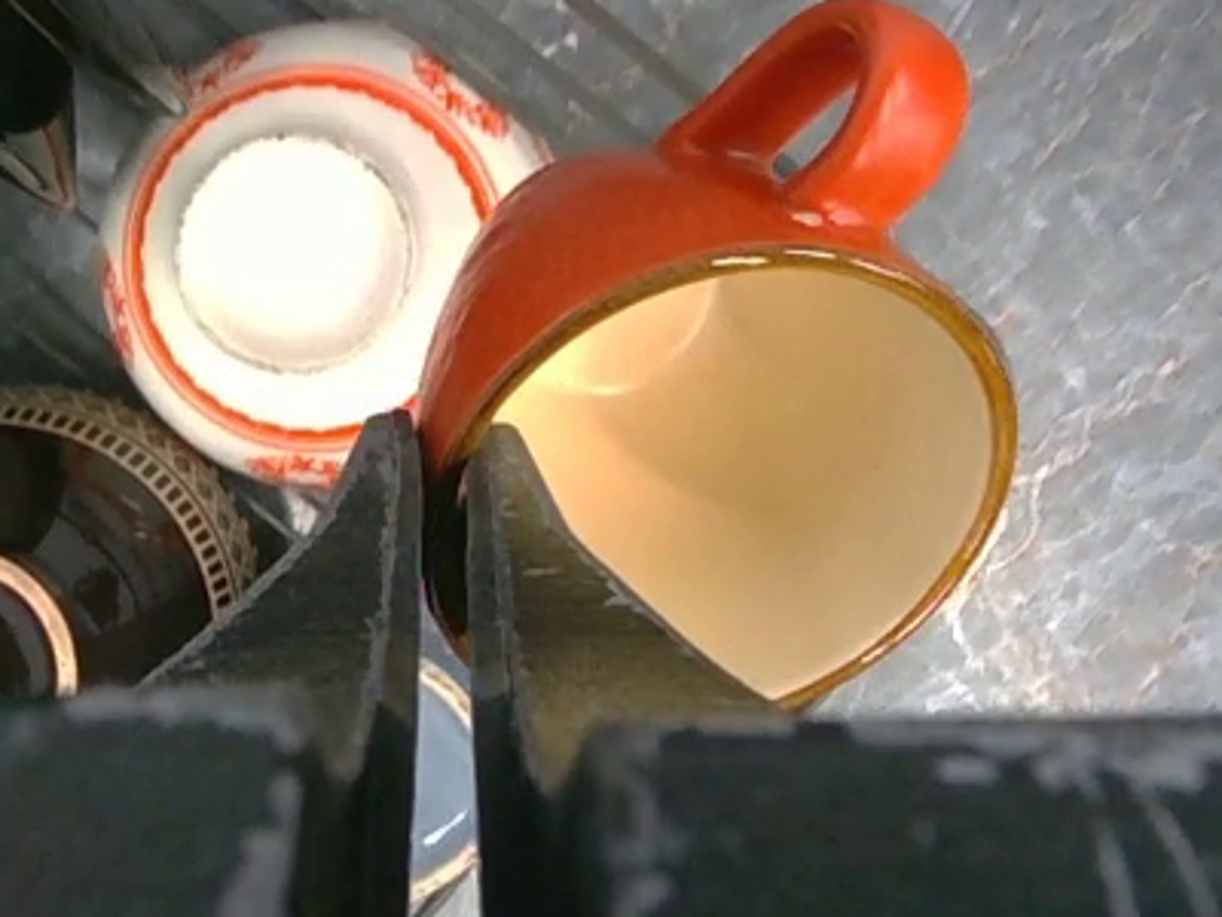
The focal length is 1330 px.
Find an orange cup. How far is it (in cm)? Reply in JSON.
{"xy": [750, 389], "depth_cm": 16.8}
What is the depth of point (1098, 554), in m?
0.35
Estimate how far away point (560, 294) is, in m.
0.13
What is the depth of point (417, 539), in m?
0.11
